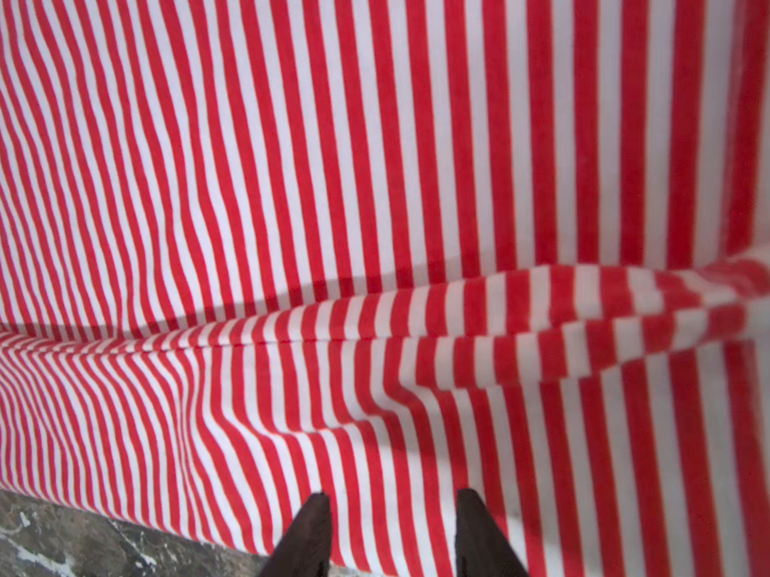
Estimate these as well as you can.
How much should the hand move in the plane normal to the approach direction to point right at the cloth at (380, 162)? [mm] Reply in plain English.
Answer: The alignment correction needed for the cloth at (380, 162) in gripper coordinates is 2 millimeters left and 78 millimeters up.
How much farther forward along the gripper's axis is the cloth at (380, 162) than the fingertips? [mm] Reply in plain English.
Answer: For the fingertips to be even with the cloth at (380, 162), the arm must advance 45 millimeters.
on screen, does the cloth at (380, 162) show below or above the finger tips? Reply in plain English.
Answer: The cloth at (380, 162) appears above the finger tips in the photo.
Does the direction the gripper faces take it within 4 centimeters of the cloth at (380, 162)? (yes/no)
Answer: No
